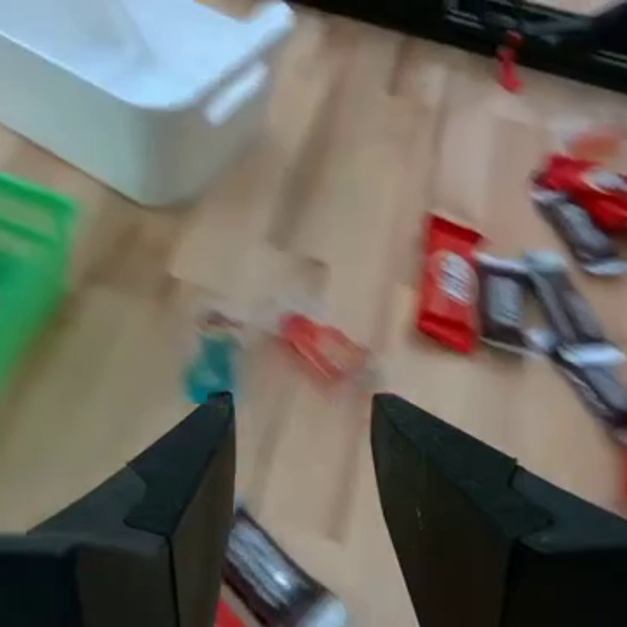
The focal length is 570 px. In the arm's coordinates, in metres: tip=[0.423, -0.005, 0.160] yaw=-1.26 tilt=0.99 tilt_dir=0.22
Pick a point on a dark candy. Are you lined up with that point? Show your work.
Dark candy: pixel (276, 584)
Going straight down, the gripper lands at: (231, 582)
Error right in the picture ≈ 0.019 m
Error up in the picture ≈ -0.001 m
Picture right, in the arm's axes = (cos(yaw), sin(yaw)) = (cos(-1.26), sin(-1.26)) = (0.306, -0.952)
Picture up, in the arm's axes = (-sin(yaw), cos(yaw)) = (0.952, 0.306)
Move = error right * picture right + error up * picture up = 0.019 * (0.306, -0.952) + (-0.001) * (0.952, 0.306) = (0.005, -0.018) m
New position = tip + move = (0.423, -0.005) + (0.005, -0.018) = (0.428, -0.023) m
Length of the move = sqrt(0.005^2 + (-0.018)^2) = 0.019 m
Lined up (within 0.02 m)? 0.019 < 0.02, so yes
